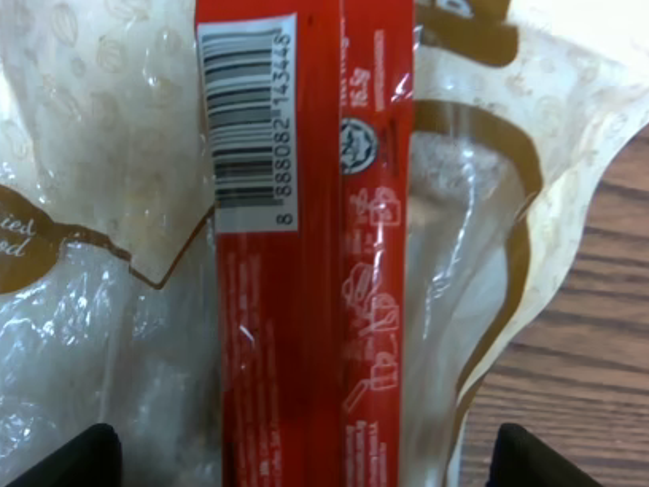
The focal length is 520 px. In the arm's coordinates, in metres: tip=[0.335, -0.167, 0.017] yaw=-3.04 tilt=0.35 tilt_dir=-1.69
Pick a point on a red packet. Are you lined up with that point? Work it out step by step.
Red packet: pixel (309, 311)
Where the gripper would land: (294, 455)
Offset right in the image ≈ 0.001 m
Offset up in the image ≈ 0.030 m
Image right, in the arm's axes = (cos(yaw), sin(yaw)) = (cos(-3.04), sin(-3.04)) = (-0.995, -0.101)
Image up, in the arm's axes = (-sin(yaw), cos(yaw)) = (0.101, -0.995)
Move = offset right × image right + offset up × image up = 0.001 × (-0.995, -0.101) + 0.030 × (0.101, -0.995) = (0.002, -0.030) m
Goal = tip + move = (0.335, -0.167) + (0.002, -0.030) = (0.337, -0.197) m
Length of the move = √(0.002² + (-0.030)²) = 0.030 m
Lined up (within 0.02 m)? 0.030 ≥ 0.02, so no
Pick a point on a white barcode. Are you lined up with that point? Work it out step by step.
White barcode: pixel (245, 48)
Where the gripper would land: (294, 455)
Offset right in the image ≈ -0.008 m
Offset up in the image ≈ 0.069 m
Image right, in the arm's axes = (cos(yaw), sin(yaw)) = (cos(-3.04), sin(-3.04)) = (-0.995, -0.101)
Image up, in the arm's axes = (-sin(yaw), cos(yaw)) = (0.101, -0.995)
Move = offset right × image right + offset up × image up = -0.008 × (-0.995, -0.101) + 0.069 × (0.101, -0.995) = (0.015, -0.068) m
Goal = tip + move = (0.335, -0.167) + (0.015, -0.068) = (0.350, -0.235) m
Length of the move = √(0.015² + (-0.068)²) = 0.070 m
Lined up (within 0.02 m)? 0.070 ≥ 0.02, so no
